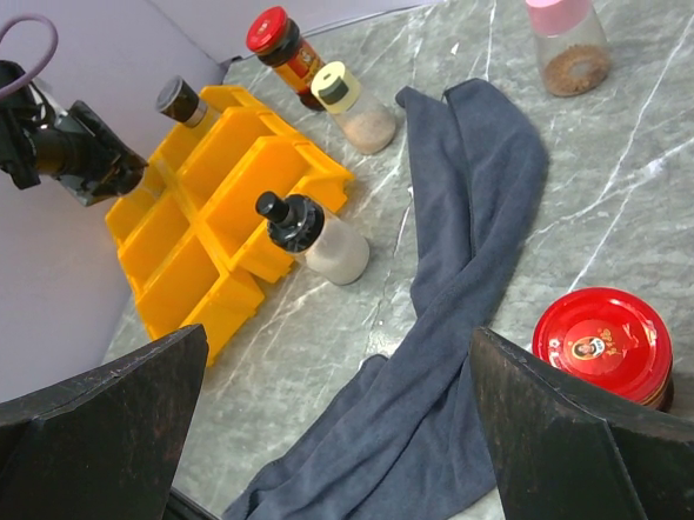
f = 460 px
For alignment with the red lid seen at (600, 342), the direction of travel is right.
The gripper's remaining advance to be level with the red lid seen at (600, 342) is 4.9 centimetres.
